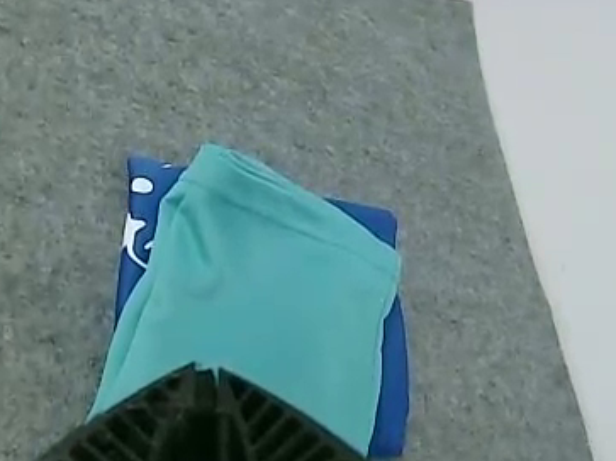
In the depth comparison of the folded teal shirt at pixel [255, 295] and the folded blue shirt at pixel [391, 365], the closer one is the folded teal shirt.
The distance between the lens and point [43, 94] is 42 centimetres.
The actual distance between point [7, 449] and the folded blue shirt at pixel [391, 365] is close to 22 centimetres.
The front-to-back separation from point [318, 412] back to point [581, 244] is 21 centimetres.
Judging by eye, point [452, 270] is 56 centimetres from the camera.
Point [318, 412] and the folded teal shirt at pixel [255, 295] are 7 centimetres apart.
From where the picture was taken, point [543, 163] is about 63 centimetres away.
